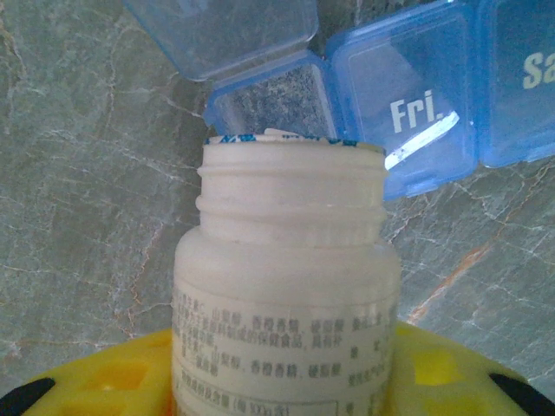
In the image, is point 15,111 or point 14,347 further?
point 14,347

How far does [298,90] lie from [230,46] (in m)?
0.027

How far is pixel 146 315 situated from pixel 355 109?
116 mm

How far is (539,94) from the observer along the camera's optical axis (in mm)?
72

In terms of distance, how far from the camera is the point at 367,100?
7.3 centimetres

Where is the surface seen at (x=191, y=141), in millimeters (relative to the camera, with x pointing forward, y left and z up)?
(100, 24, 20)

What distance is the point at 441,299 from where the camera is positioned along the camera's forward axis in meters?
0.137

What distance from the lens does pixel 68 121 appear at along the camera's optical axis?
96 millimetres

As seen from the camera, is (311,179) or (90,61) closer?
(311,179)

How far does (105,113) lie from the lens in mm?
95

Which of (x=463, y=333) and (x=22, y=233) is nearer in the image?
(x=22, y=233)

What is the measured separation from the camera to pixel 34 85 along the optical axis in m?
0.091

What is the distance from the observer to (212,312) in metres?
0.061

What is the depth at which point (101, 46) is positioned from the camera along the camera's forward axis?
8.6cm

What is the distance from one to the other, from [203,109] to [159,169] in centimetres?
2.4

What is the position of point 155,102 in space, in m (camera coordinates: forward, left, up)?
(0.094, 0.032, 0.029)

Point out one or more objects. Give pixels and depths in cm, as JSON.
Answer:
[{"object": "containers", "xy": [416, 113], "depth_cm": 7.4}, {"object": "lid", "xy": [226, 29], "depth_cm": 8.4}]

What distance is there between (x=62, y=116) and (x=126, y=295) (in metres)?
0.071
